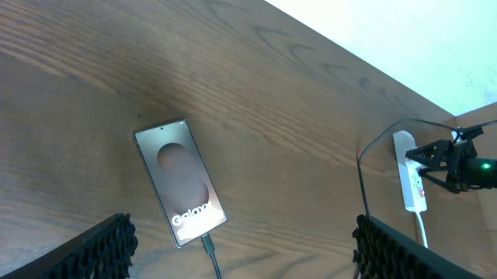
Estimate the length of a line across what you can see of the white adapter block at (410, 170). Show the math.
Real size ≈ 20.6 cm
Edge pixels: (404, 131), (418, 212)
Size in pixels = √((418 - 404)² + (212 - 131)²) = 82 px
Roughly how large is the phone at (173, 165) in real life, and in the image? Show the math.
Real size ≈ 15.9 cm
Edge pixels: (157, 126), (202, 234)
Size in pixels = √((202 - 157)² + (234 - 126)²) = 117 px
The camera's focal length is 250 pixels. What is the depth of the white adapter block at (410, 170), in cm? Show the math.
Distance from the camera = focal length · real size / size in pixels = 250 · 20.6 / 82 = 62.8 cm
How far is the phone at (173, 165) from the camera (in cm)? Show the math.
Distance from the camera = focal length · real size / size in pixels = 250 · 15.9 / 117 = 34.0 cm
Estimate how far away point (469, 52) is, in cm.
68.0
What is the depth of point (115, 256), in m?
0.079
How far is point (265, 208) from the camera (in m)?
0.407
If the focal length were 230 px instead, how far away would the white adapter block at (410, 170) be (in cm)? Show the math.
Distance from the camera = focal length · real size / size in pixels = 230 · 20.6 / 82 = 57.8 cm
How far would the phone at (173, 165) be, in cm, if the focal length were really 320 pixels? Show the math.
Distance from the camera = focal length · real size / size in pixels = 320 · 15.9 / 117 = 43.5 cm
